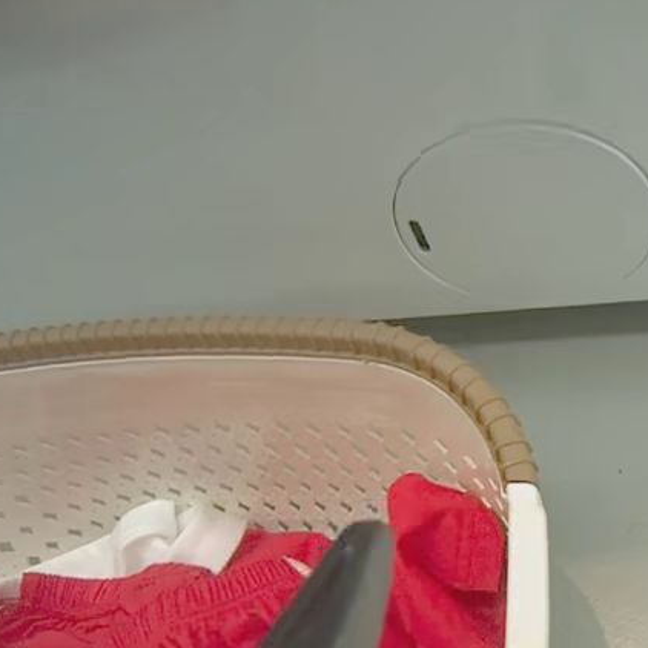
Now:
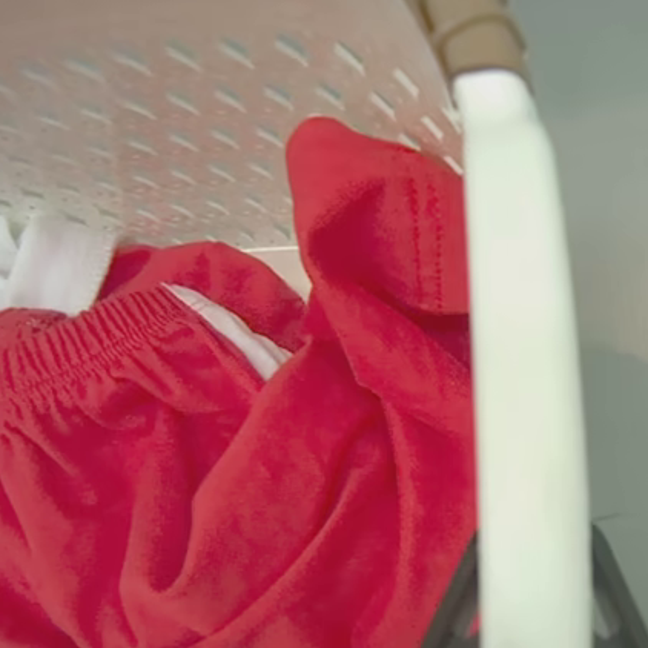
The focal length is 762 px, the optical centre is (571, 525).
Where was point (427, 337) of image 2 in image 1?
[458, 605]
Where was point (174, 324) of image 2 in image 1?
[291, 582]
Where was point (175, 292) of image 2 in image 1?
[291, 562]
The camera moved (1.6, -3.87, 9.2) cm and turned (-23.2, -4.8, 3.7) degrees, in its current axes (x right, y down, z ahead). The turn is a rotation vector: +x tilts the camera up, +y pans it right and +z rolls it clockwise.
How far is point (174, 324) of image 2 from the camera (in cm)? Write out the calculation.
Match in image 1: (291, 582)
Lens distortion: small
Corrected for the turn = (291, 582) rotated by (23.2, 4.8, -3.7) degrees = (345, 284)
Disparity in x = 345 - 174 = 171 px
Pixels from centre = 345 - 571 = -226 px
Depth = (focal length * move right - pixels from centre * move ahead) / disparity = (762 * 1.6 - (-226) * 9.2) / 171 = (1219.2 - (-2079.2)) / 171 = 3298.4 / 171 = 19.3 cm
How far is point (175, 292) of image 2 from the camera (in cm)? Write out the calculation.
Match in image 1: (291, 562)
Lens distortion: small
Corrected for the turn = (291, 562) rotated by (23.2, 4.8, -3.7) degrees = (341, 262)
Disparity in x = 341 - 175 = 166 px
Pixels from centre = 341 - 571 = -230 px
Depth = (focal length * move right - pixels from centre * move ahead) / disparity = (762 * 1.6 - (-230) * 9.2) / 166 = (1219.2 - (-2116)) / 166 = 3335.2 / 166 = 20.1 cm
